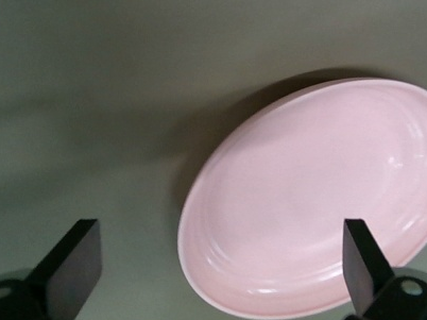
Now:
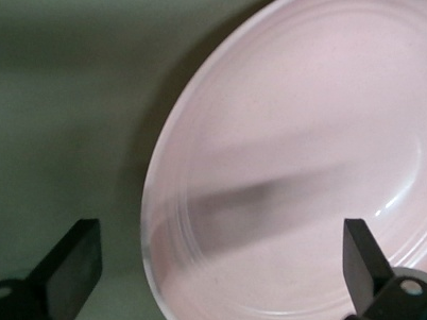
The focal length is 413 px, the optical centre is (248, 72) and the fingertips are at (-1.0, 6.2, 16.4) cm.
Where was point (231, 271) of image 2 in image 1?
[239, 255]
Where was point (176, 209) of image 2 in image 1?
[200, 220]
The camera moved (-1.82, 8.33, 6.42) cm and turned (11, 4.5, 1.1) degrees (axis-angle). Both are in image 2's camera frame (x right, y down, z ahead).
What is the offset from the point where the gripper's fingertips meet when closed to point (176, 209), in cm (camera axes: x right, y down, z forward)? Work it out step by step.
Match in image 1: (200, 220)
Lens distortion: small
With the camera's turn undone = (200, 220) rotated by (-11, -4.5, -1.1) degrees = (164, 321)
Shift in y = 321 - 209 = 112 px
Pixels from centre = 321 - 72 = 249 px
Depth = (focal length · move down - pixels from centre · move ahead) / shift = (413 · 8.33 - 249 · 6.42) / 112 = (3440.29 - 1598.58) / 112 = 1841.71 / 112 = 16.4 cm
Right of the camera = (x - centre x) · depth / focal length = (176 - 248) · 16.4 / 413 = -2.9 cm
Down from the camera = (y - centre y) · depth / focal length = (209 - 72) · 16.4 / 413 = 5.4 cm
From the fingertips = (right, down, depth) - fingertips = (-2.9, 5.4, 16.4) - (-1.0, 6.2, 16.4) = (-1.9, -0.8, 0.0) cm
Is that point where the fingertips would close? yes
